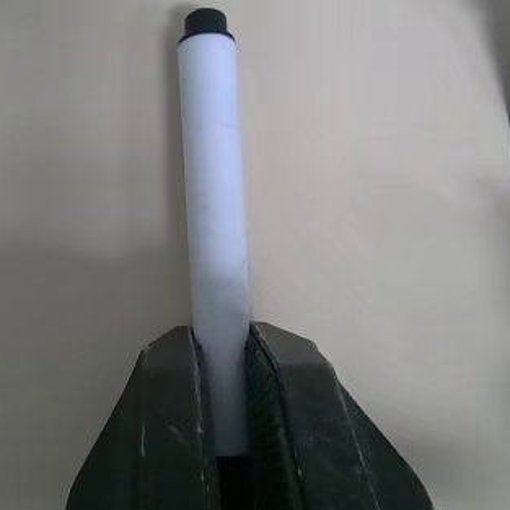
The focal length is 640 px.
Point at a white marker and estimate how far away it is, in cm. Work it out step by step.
Pixel: (207, 67)
Endpoints: (205, 10), (229, 456)
Apparent size = √((229 - 205)² + (456 - 10)²) = 447 px
True size ≈ 6.9 cm
Depth = focal length · true size / apparent size = 640 · 6.9 / 447 = 9.9 cm
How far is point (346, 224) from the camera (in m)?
0.11
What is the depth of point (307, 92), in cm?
11.0
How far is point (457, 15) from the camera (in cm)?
11.5
